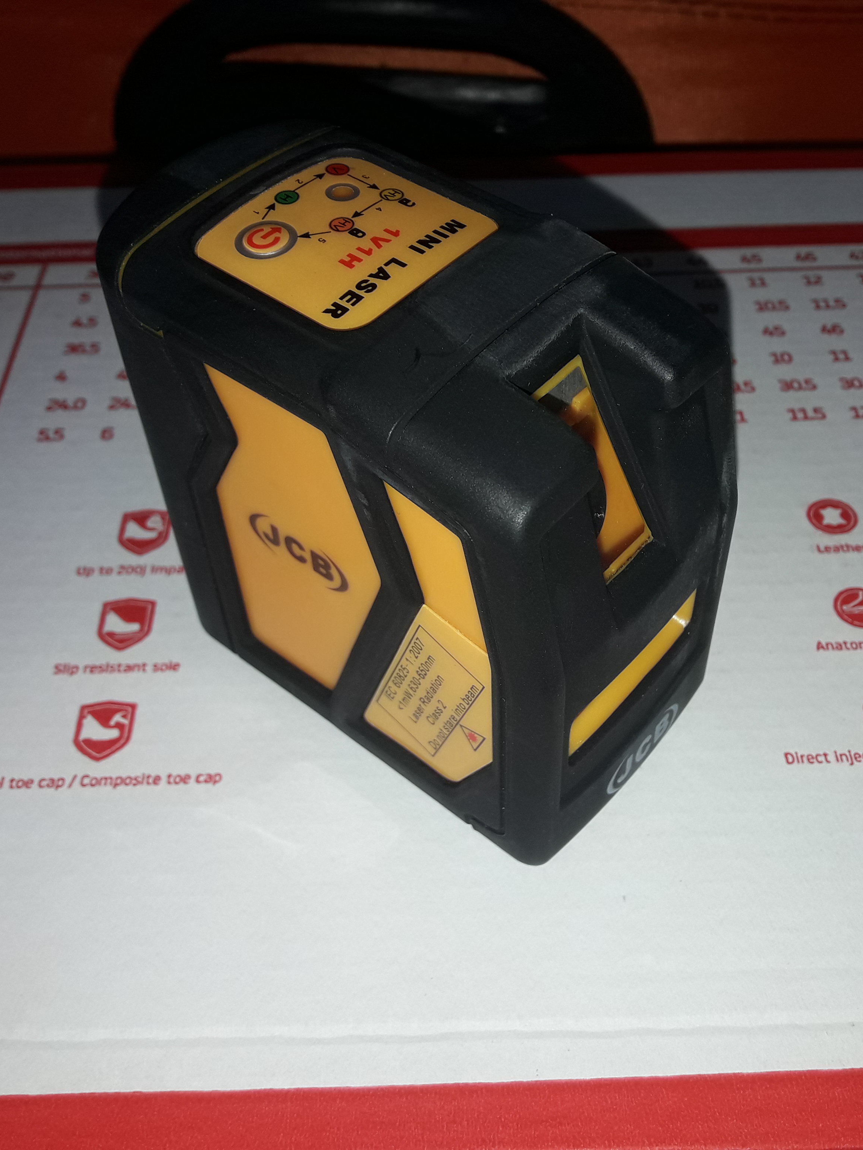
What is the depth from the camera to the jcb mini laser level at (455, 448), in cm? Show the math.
Edges: (107, 225), (707, 667)
Physical span across the view ≈ 13.0 cm
Span in pixels = sqrt((707 - 107)^2 + (667 - 225)^2) = 745 px
Focal length ≈ 1240 px
Depth = focal length * physical span / span in pixels = 1240 * 13.0 / 745 = 21.6 cm
